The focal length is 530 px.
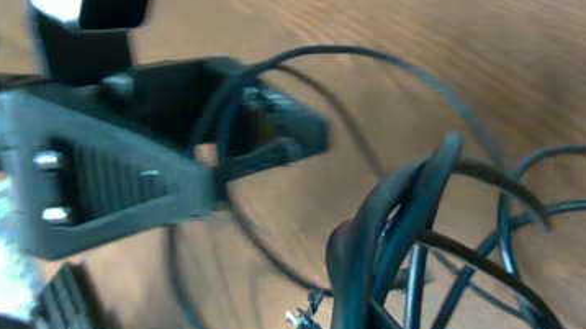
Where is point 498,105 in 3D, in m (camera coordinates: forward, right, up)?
(0.429, 0.170, 0.049)

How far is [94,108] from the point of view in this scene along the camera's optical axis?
0.631 ft

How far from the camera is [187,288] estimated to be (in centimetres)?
54.7

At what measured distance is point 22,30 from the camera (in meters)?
0.854

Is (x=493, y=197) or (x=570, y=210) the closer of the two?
(x=570, y=210)

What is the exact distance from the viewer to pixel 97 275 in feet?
2.127

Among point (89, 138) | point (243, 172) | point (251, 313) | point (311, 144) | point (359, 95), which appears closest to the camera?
point (89, 138)

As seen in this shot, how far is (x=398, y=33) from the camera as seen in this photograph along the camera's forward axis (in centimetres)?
53.8

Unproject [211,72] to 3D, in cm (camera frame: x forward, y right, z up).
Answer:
(28.1, -4.2, 4.8)

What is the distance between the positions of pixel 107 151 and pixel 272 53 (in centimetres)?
48.1

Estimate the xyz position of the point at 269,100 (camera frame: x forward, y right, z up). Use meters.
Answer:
(0.264, -0.011, 0.031)

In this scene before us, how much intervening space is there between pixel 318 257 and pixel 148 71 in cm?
26.6

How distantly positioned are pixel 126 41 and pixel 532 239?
0.291 meters

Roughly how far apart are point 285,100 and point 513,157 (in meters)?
0.226

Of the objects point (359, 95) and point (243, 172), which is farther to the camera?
point (359, 95)

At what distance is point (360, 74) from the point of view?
54.2 centimetres

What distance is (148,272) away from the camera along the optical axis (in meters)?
0.596

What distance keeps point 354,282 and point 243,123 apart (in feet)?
0.663

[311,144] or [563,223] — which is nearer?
[311,144]

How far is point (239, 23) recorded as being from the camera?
72.4 centimetres

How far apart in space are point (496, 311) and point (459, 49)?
0.795 ft

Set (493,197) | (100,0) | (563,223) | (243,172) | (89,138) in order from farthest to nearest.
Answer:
(493,197)
(563,223)
(243,172)
(100,0)
(89,138)

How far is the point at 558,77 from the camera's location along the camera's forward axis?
40.8 cm
